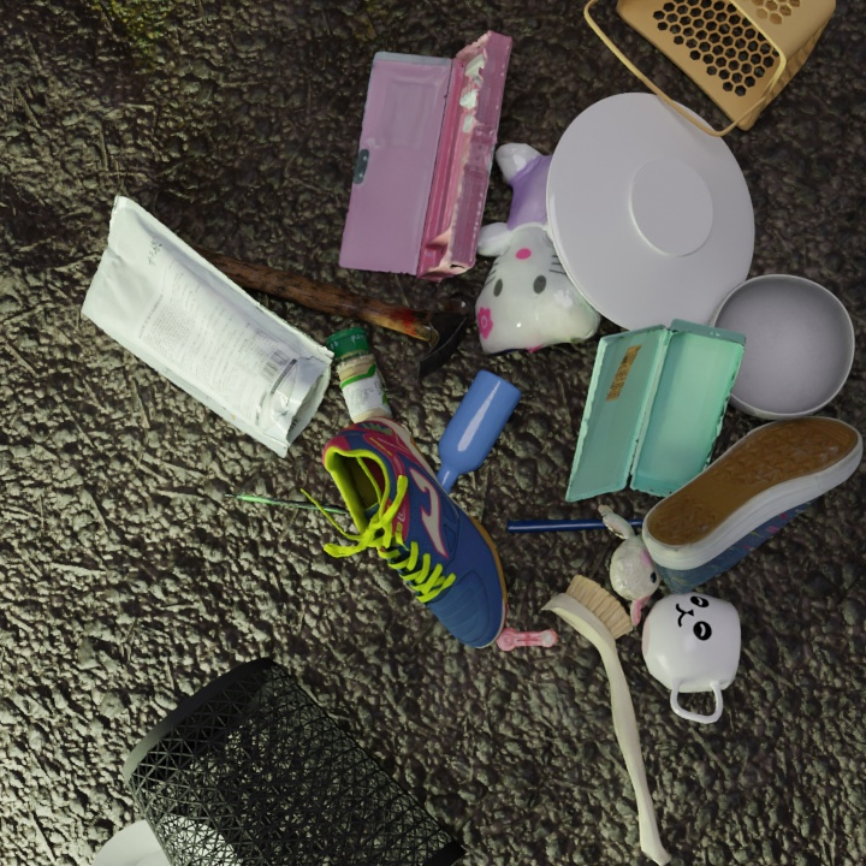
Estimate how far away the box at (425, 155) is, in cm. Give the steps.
Edges: (480, 36), (439, 279)
True size ≈ 24.4 cm
Size in pixels = sqrt((480 - 439)^2 + (279 - 36)^2) = 246 px
Focal length ≈ 1100 px
Distance = focal length * true size / size in pixels = 1100 * 24.4 / 246 = 109.1 cm
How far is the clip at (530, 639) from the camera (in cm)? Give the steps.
Edges: (495, 640), (557, 634)
True size ≈ 5.9 cm
Size in pixels = sqrt((557 - 495)^2 + (640 - 634)^2) = 62 px
Distance = focal length * true size / size in pixels = 1100 * 5.9 / 62 = 104.7 cm
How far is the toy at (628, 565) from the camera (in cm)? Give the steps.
Edges: (600, 505), (646, 606)
True size ≈ 10.2 cm
Size in pixels = sqrt((646 - 600)^2 + (606 - 505)^2) = 111 px
Distance = focal length * true size / size in pixels = 1100 * 10.2 / 111 = 101.1 cm
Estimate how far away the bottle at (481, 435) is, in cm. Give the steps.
Edges: (503, 379), (442, 486)
True size ≈ 11.8 cm
Size in pixels = sqrt((503 - 442)^2 + (486 - 379)^2) = 123 px
Distance = focal length * true size / size in pixels = 1100 * 11.8 / 123 = 105.5 cm
